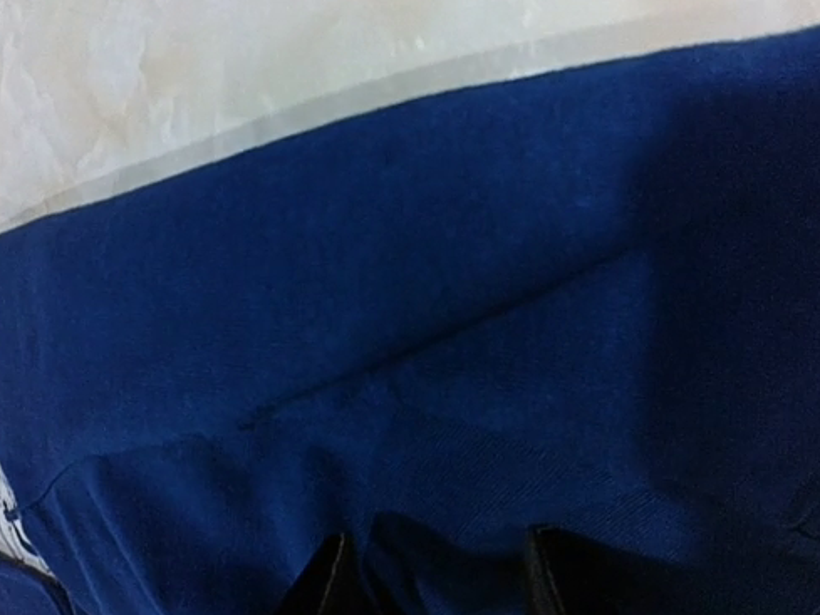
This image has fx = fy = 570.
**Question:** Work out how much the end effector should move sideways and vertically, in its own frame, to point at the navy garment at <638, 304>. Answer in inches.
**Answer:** right by 1.2 inches, up by 1.8 inches

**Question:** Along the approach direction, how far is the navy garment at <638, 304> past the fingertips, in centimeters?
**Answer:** ~1.4 centimeters

